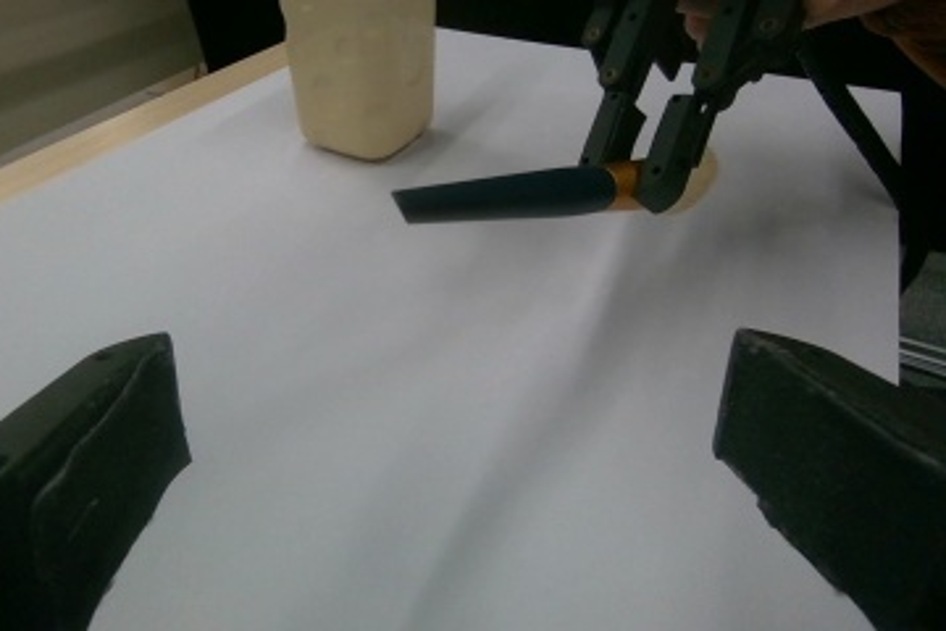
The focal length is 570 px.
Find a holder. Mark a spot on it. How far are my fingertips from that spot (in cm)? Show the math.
Where the fingertips would meet: pixel (441, 354), depth ≈ 11.4 cm
Holder: pixel (361, 72), depth ≈ 35.4 cm
Forward = object depth − fingertip depth = 35.4 − 11.4 = 24.0 cm
Right of the fingertips ≈ -2.9 cm
Down from the fingertips ≈ -15.9 cm
Straight-line distance = √(forward² + right² + down²) = √(24.0² + (-2.9)² + (-15.9)²) = 28.9 cm
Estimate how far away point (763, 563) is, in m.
0.190
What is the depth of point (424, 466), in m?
0.221
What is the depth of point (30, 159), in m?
0.471
